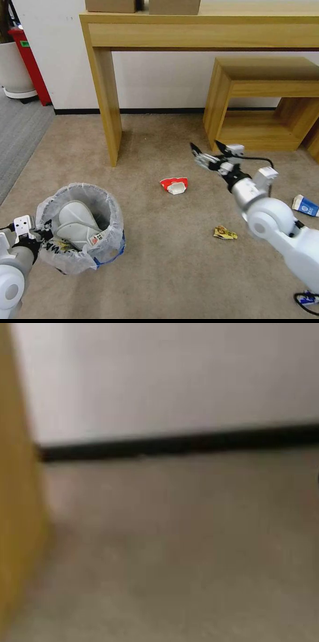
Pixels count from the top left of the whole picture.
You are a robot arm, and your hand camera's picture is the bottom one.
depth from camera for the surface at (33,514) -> 38.1in.
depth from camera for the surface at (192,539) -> 37.1in.
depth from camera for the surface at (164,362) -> 44.8in.
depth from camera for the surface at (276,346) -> 42.8in.
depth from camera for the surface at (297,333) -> 42.2in.
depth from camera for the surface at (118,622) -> 31.3in.
